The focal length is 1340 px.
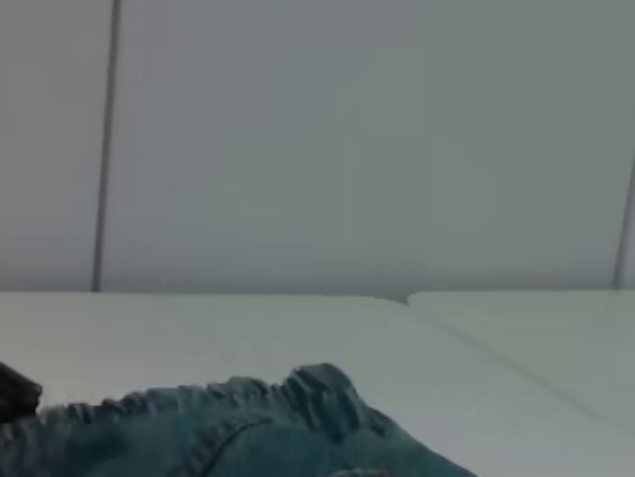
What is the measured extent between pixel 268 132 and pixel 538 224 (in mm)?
210

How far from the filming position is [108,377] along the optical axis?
0.661m

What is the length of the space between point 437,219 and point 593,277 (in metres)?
0.139

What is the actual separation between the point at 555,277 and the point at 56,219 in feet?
1.145

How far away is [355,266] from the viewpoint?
0.884 m

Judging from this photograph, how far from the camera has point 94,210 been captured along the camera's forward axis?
814 mm

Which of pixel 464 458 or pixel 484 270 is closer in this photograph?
pixel 464 458

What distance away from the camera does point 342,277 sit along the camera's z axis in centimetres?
88.3

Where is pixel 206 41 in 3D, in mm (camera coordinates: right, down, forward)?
(-65, -116, 805)

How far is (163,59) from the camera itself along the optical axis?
31.46 inches

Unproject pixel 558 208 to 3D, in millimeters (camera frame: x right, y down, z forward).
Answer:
(167, -21, 926)

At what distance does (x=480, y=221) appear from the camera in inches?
35.70

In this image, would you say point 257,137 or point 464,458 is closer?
point 464,458

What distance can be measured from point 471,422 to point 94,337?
0.684ft

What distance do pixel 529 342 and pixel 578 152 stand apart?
0.168 m

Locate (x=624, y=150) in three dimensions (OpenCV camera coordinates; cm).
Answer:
(21.5, -6.2, 93.1)

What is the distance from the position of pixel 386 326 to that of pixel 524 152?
0.172m

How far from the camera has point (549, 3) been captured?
0.875 meters

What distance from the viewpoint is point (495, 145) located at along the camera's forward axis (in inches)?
35.14

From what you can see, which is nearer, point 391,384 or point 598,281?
point 391,384

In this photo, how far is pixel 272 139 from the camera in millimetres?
838
